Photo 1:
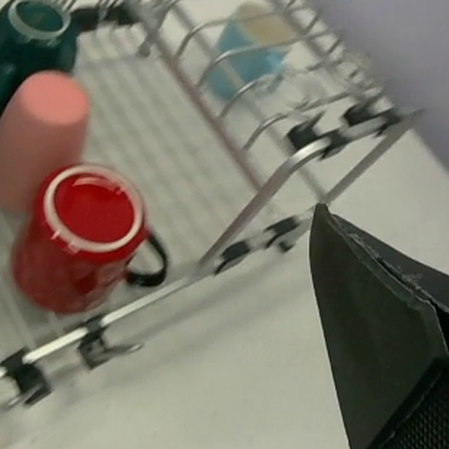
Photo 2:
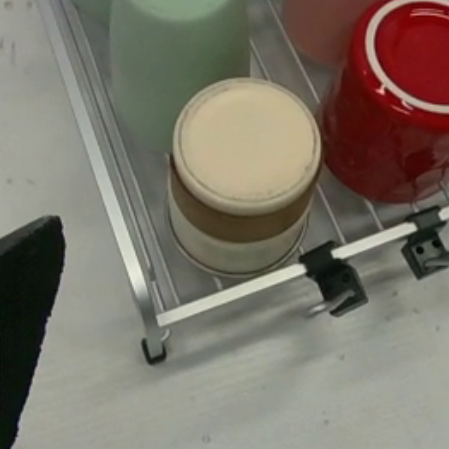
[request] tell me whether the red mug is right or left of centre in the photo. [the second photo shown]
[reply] right
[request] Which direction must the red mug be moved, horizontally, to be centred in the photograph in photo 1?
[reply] right
